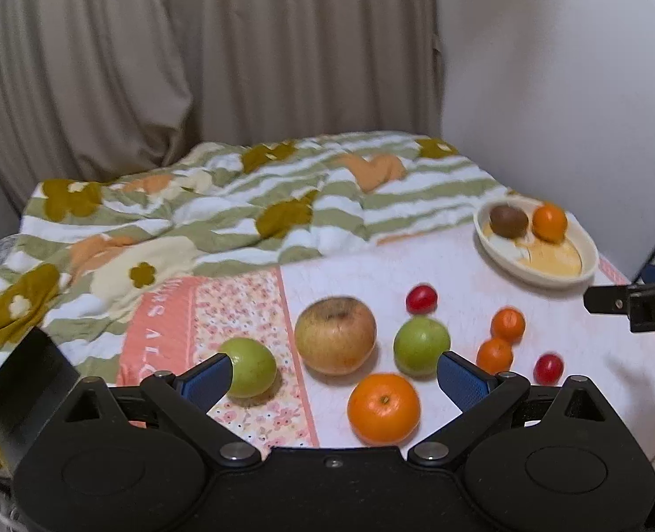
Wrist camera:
The camera's distance to point 500,392 comes out to 8.3 centimetres.
The estimated distance from point 249,335 to the large apple seen at 336,336 is 11.8 centimetres.
In camera coordinates, the large apple seen at 336,336 has a depth of 26.0 centimetres.
Measured from the camera, point 208,11 is 92.7 centimetres away.
Point 551,68 is at a depth of 70.6 centimetres.
Looking through the camera, point 357,66 is about 127.4 centimetres away.
Measured from the camera, the farther of point 324,213 and point 249,335 is point 324,213.
In this image, the depth of point 436,120 is roughly 140.1 centimetres.
